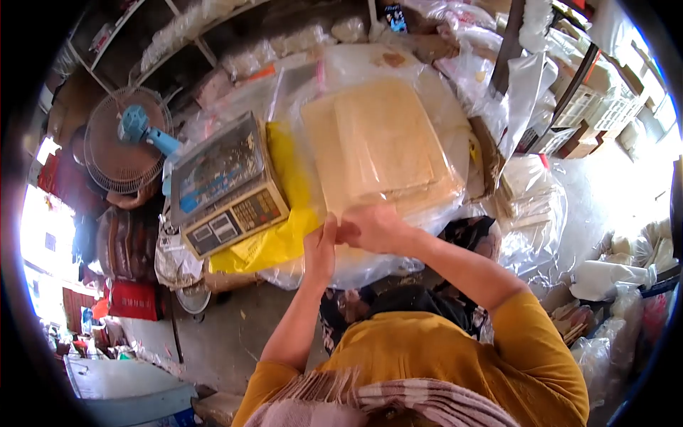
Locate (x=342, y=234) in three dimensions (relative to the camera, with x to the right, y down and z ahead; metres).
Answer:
(-0.020, 0.042, 0.361)

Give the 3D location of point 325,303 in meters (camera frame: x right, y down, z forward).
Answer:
(-0.076, 0.241, 0.523)

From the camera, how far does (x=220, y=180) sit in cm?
46.6

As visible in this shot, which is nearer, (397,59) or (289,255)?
(289,255)

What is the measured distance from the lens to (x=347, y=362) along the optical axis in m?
0.24

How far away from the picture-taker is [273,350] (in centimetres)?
29.2

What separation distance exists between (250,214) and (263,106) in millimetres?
384

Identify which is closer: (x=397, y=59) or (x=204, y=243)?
(x=204, y=243)

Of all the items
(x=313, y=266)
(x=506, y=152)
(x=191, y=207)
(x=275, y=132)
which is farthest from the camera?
(x=275, y=132)

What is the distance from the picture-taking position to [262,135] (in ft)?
1.70

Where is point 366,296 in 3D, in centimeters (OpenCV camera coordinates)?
(3.1, 22.7, 53.8)

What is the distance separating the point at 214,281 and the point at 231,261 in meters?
0.11

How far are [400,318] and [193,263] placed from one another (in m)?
0.64

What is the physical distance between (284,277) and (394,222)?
312 mm

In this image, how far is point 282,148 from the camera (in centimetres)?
55.6

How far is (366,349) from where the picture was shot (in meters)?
0.28

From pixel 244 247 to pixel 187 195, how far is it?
0.758 ft

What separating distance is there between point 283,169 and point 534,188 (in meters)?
0.89

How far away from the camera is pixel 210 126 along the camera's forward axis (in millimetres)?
600

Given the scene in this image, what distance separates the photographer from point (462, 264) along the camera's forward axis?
271 mm

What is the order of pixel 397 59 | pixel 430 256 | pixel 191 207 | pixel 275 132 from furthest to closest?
1. pixel 397 59
2. pixel 275 132
3. pixel 191 207
4. pixel 430 256

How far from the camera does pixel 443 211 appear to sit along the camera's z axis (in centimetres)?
48.4

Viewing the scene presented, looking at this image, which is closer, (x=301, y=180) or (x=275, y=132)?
(x=301, y=180)
